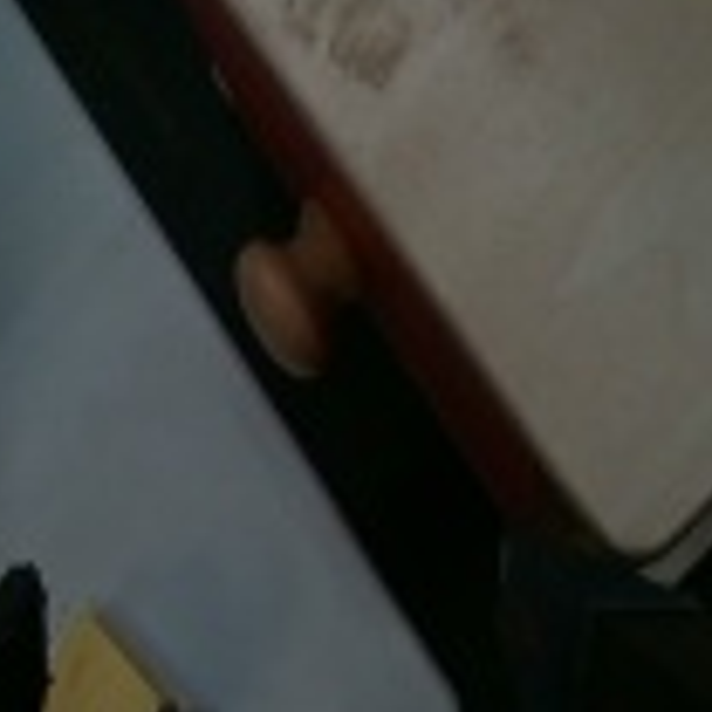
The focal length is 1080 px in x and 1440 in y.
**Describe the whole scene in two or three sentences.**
The photo is dim and blurry, with a pale blue-grey surface on the left and a pale, worn-looking surface with a reddish-brown edge on the right. A dark diagonal band runs between them, and a rounded, tan, knob-like object sticks out from the reddish edge. A bit of something yellow shows in the bottom left corner, next to a dark shape.

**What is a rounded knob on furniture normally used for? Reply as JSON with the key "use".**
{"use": "gripping to pull open or push shut a drawer or door"}

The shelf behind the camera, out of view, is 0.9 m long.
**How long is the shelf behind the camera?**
0.9 m long

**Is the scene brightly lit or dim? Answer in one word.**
Dim

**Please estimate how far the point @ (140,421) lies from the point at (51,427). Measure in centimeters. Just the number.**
2.3

